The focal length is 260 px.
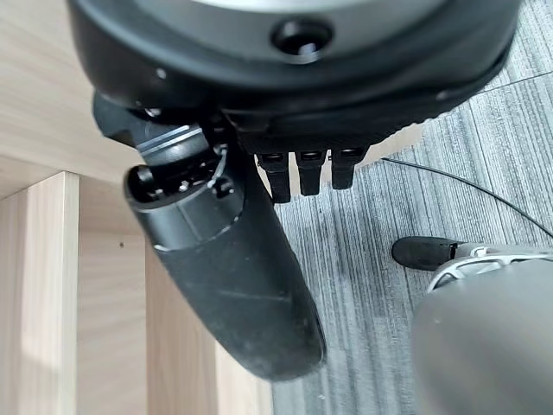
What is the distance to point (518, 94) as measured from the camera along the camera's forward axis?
0.51 m

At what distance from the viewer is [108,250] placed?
2.051 feet

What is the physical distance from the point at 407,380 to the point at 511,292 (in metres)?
0.45

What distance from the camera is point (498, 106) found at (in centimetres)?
52.7

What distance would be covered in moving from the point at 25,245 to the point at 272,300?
38.6 centimetres

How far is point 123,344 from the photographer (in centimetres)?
61.7

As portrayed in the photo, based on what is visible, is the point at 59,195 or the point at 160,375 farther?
the point at 160,375

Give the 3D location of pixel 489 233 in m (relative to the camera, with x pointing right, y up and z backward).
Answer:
(0.422, -0.035, -0.510)

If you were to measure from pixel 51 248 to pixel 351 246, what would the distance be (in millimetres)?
526

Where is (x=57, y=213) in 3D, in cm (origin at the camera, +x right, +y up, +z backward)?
(-24.8, 0.1, -29.7)

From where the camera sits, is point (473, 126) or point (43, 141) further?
point (473, 126)

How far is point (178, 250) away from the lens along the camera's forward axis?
0.07 metres

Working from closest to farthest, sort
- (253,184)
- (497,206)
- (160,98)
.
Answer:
(160,98)
(253,184)
(497,206)

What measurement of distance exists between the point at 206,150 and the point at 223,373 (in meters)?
0.64

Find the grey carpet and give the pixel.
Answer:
[364,252]

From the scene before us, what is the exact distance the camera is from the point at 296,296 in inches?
3.32

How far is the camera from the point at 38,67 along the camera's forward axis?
0.18 metres

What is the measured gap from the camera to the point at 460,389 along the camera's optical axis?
156mm
